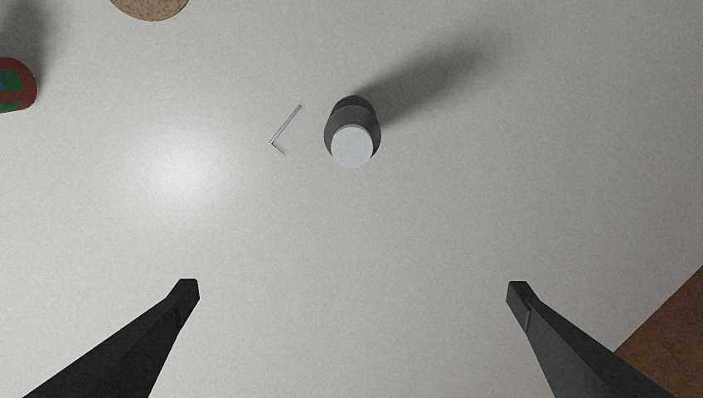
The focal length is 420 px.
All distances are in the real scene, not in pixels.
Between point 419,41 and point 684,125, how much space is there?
293 mm

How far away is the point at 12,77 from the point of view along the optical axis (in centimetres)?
39.6

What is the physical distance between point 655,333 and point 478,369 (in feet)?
0.691

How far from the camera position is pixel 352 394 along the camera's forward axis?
55.7 centimetres

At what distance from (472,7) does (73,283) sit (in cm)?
54.9

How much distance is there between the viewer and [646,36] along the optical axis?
409 millimetres

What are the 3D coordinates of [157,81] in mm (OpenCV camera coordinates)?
(-200, -121, 427)

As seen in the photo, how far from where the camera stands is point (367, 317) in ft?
1.697

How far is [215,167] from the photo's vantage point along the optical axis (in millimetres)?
456

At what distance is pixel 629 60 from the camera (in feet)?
1.364

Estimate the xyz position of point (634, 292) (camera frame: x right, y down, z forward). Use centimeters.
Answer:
(34.2, 11.3, 50.2)

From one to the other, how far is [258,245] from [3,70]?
0.965 feet

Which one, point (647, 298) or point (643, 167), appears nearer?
point (643, 167)

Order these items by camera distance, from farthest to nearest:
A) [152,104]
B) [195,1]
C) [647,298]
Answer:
[647,298] > [152,104] > [195,1]

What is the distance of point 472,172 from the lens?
0.455 meters

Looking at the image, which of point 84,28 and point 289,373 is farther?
point 289,373

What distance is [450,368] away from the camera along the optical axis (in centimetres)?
54.1
